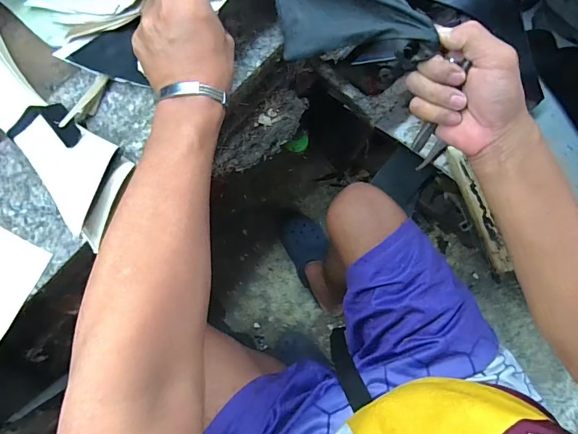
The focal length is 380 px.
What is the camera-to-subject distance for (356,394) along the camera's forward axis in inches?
21.91

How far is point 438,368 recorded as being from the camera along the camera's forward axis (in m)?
0.507

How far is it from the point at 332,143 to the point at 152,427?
3.027ft

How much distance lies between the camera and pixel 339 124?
103.3 centimetres

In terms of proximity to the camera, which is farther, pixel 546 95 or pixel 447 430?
pixel 546 95

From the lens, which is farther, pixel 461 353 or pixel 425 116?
pixel 461 353

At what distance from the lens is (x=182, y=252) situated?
0.896ft

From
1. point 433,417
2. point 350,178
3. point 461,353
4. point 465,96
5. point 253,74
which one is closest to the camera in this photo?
point 465,96

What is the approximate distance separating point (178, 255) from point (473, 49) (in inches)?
11.84

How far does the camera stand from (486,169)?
0.359 meters

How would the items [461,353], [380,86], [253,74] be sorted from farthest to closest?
[380,86]
[461,353]
[253,74]

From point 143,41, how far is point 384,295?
42.0 centimetres

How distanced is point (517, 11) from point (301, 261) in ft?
2.315

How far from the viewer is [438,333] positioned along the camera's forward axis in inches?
19.62

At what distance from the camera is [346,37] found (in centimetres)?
34.7

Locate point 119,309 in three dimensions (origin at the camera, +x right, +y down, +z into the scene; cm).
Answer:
(-10.0, 5.4, 23.6)

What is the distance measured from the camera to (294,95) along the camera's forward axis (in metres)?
0.528

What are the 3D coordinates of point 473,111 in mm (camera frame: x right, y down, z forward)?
(175, -100, 338)

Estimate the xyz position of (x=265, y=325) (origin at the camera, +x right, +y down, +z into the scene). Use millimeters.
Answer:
(-63, 292, 1070)

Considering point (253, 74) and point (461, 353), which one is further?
point (461, 353)

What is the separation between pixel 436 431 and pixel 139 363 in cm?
29.0

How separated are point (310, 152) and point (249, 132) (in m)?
0.562

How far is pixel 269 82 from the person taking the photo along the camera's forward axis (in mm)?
507
